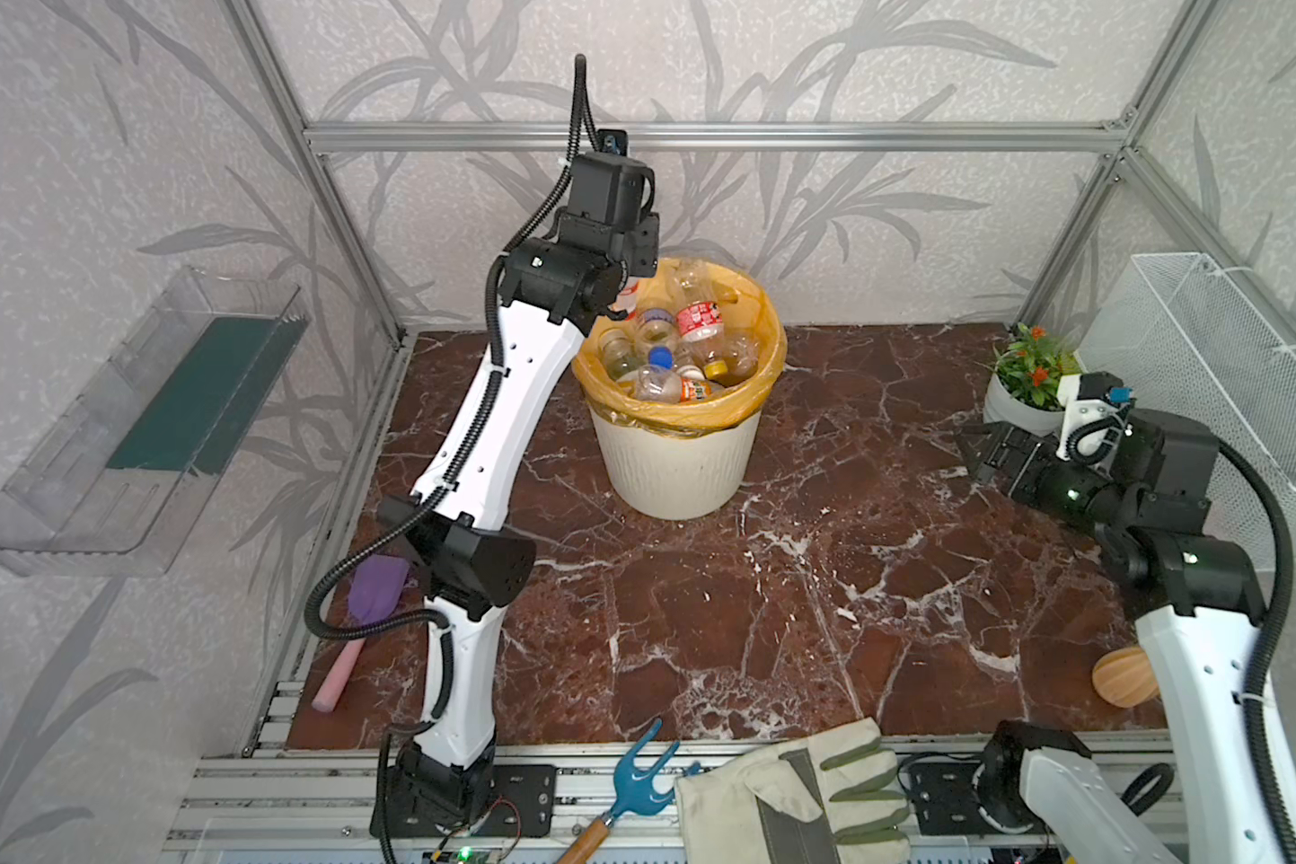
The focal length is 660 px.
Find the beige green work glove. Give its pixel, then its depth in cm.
(832, 801), 74.1 cm
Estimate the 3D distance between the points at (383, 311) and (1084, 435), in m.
1.111
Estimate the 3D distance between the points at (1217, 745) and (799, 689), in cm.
48.0
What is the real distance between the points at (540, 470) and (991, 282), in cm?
86.3
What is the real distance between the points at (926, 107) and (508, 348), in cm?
75.1
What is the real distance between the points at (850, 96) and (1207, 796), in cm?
85.6
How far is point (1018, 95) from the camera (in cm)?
94.0
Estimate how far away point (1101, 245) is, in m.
1.059
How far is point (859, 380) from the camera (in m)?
1.157
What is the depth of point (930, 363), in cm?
118.9
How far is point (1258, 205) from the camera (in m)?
0.777
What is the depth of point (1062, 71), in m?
0.910
